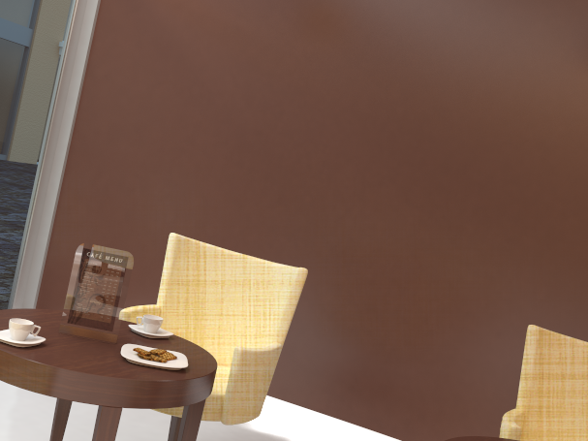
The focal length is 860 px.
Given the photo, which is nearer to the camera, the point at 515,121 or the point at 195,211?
the point at 515,121

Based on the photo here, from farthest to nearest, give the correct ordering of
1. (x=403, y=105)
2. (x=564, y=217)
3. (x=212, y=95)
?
(x=212, y=95), (x=403, y=105), (x=564, y=217)

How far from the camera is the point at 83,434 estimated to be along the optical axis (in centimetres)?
409

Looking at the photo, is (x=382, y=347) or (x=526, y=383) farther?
(x=382, y=347)

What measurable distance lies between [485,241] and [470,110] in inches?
28.2

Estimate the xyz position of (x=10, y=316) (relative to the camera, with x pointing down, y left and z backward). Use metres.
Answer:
(0.35, 1.05, -3.18)

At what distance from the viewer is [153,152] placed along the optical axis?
5381mm

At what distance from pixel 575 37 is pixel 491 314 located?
1.52m

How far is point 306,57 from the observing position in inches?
199

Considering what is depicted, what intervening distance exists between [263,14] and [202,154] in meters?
0.93

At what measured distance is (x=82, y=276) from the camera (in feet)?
10.2

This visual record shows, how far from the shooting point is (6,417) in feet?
13.4

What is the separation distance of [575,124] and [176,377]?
2.63 m

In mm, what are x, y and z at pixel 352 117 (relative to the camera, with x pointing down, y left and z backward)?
(-593, -336, -4941)

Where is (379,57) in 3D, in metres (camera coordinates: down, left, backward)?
(-0.93, -0.49, -4.89)

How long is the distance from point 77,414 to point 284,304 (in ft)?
4.33

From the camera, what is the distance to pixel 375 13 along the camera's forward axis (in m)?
4.91

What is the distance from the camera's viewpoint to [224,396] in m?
3.57

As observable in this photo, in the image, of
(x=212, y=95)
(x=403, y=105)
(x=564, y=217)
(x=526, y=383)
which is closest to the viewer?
(x=526, y=383)

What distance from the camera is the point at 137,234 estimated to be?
5410 millimetres

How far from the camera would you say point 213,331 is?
161 inches

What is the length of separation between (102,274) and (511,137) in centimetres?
245

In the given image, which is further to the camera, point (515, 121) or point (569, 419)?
point (515, 121)
